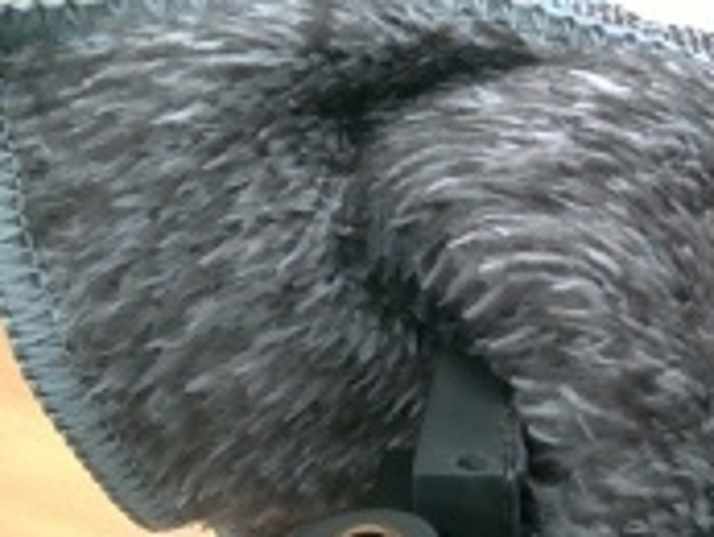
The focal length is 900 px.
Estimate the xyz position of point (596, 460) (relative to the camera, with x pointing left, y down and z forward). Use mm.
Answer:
(-21, 17, 75)

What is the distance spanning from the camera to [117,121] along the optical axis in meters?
0.10

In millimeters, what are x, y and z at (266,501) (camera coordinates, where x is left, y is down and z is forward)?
(9, 25, 96)

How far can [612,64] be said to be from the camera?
9.3cm

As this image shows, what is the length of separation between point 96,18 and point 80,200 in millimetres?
19

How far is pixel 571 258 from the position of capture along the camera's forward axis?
3.18 inches

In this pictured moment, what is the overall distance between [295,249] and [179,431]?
0.074 ft

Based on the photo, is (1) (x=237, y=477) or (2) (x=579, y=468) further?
(1) (x=237, y=477)

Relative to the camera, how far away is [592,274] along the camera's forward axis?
0.262 feet

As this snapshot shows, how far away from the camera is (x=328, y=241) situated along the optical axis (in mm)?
96

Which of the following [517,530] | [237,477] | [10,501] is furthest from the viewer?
[10,501]

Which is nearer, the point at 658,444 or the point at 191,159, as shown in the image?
the point at 658,444

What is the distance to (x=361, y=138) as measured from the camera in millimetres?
100

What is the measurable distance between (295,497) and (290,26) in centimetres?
4.9

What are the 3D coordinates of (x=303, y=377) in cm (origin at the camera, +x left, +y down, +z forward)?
(0.5, 1.1, 9.3)

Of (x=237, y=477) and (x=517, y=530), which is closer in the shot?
(x=517, y=530)

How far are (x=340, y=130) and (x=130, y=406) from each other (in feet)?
0.12

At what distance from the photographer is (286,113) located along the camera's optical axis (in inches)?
3.87

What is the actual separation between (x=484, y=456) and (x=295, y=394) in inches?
1.02

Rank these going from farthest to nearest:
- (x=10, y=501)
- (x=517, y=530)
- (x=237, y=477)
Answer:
(x=10, y=501), (x=237, y=477), (x=517, y=530)

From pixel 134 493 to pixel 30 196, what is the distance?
0.03 meters

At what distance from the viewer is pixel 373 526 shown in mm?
71

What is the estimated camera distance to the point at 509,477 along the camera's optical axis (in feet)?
0.24
